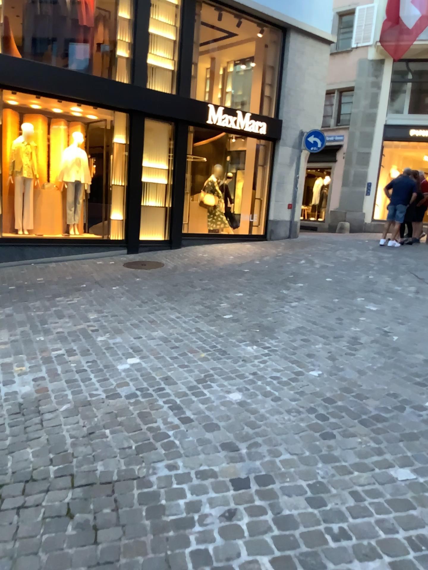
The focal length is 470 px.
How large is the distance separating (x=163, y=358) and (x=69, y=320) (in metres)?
1.61

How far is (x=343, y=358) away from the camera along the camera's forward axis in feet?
12.2

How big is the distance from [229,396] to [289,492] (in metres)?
1.02

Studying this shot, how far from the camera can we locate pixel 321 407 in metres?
2.89

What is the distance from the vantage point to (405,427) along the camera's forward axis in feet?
8.64

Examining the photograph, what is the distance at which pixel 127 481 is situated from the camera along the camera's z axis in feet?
7.21

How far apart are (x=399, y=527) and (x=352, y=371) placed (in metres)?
1.65

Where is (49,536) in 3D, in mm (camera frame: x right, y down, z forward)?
(-643, 1012, 1847)

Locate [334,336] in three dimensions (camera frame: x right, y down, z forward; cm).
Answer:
(110, 52, 429)

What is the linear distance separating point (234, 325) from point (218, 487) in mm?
2580

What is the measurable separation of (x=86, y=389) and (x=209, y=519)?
1577mm

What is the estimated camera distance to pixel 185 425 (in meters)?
2.71

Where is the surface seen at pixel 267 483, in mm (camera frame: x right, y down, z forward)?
(249, 938, 2160)

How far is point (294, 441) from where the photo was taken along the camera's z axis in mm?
2523

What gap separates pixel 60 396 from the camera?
3146 mm

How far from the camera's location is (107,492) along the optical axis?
2.12m

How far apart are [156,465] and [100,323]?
107 inches

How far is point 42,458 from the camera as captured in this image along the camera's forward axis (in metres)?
2.41
